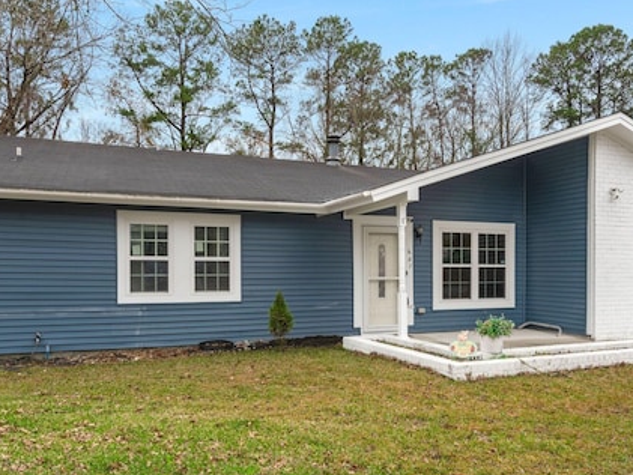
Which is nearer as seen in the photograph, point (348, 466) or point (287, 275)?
point (348, 466)

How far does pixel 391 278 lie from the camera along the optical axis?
10.2 metres

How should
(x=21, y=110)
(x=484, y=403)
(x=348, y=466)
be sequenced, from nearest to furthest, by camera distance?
(x=348, y=466)
(x=484, y=403)
(x=21, y=110)

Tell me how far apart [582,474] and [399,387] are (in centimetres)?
266

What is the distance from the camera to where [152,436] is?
4.26 meters

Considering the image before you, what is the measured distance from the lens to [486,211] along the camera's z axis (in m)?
10.6

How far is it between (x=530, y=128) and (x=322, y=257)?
1655 centimetres

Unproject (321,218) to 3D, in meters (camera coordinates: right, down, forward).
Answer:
(0.08, -0.32, 9.79)

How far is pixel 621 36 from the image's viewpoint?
76.0 ft

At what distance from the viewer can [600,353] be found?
7287 millimetres

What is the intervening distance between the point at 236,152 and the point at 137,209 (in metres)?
13.0

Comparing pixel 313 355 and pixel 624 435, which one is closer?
pixel 624 435

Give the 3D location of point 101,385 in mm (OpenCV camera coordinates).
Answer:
(-2427, 1677, 6308)

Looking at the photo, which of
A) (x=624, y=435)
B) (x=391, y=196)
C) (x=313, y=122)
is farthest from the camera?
(x=313, y=122)

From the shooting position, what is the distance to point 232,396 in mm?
5690

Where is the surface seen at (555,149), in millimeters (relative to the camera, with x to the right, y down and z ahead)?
(4429, -1623, 10261)

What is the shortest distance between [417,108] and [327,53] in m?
4.51

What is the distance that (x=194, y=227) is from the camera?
8.94 m

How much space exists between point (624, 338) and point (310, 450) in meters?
7.61

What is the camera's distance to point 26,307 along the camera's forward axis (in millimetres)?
8113

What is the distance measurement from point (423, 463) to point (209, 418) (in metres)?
1.97

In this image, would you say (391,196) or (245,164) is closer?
(391,196)

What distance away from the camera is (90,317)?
27.6 ft
